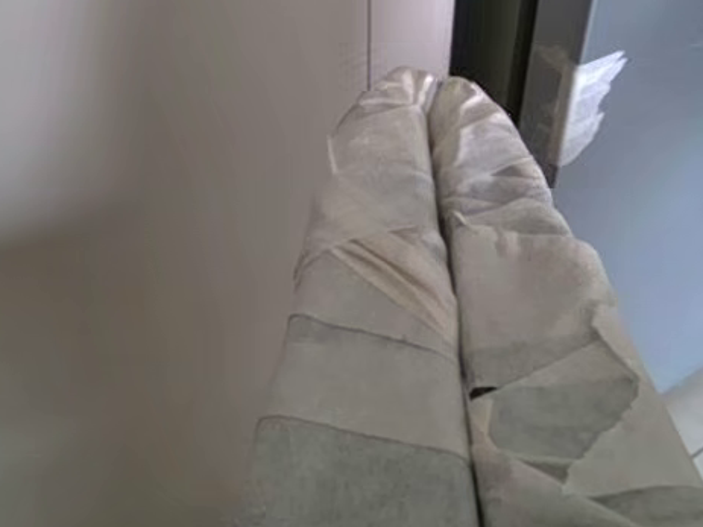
The distance from the camera to the point at x=331, y=0 comes out to 0.583 metres.
The distance between the lens and the point at x=178, y=189 is 0.628 metres.
Taking depth into account, the point at x=650, y=104 and the point at x=81, y=214 are 0.402 metres apart.
Between the point at x=12, y=90 and the point at x=650, y=104, the one closer to the camera is the point at x=12, y=90.
The point at x=81, y=214 is at a depth of 0.597 metres.
The estimated distance from the point at x=331, y=0 to the point at x=178, y=189 is 0.154 metres.
The estimated depth of the point at x=307, y=2 from the camera is 0.572 metres.
As the crow flies, the point at x=307, y=2 to the point at x=12, y=90 is 0.176 metres.
